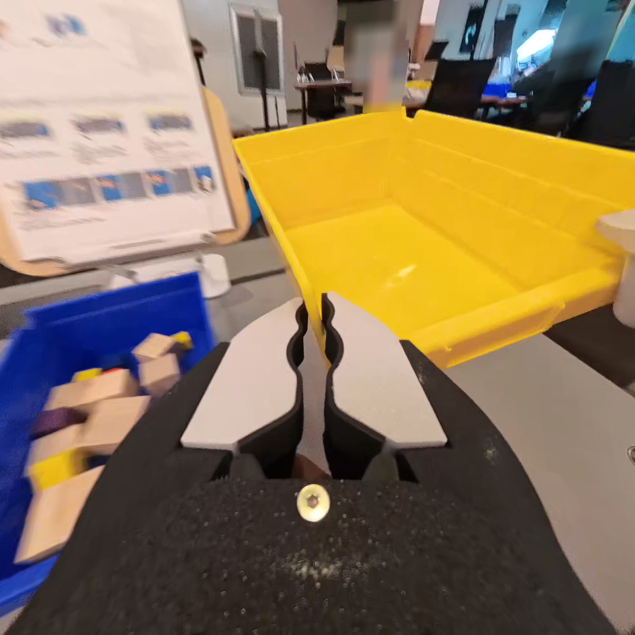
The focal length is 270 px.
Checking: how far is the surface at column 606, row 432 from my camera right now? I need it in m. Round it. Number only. 0.31
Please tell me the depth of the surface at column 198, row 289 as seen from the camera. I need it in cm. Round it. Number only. 41
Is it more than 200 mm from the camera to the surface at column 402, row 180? yes
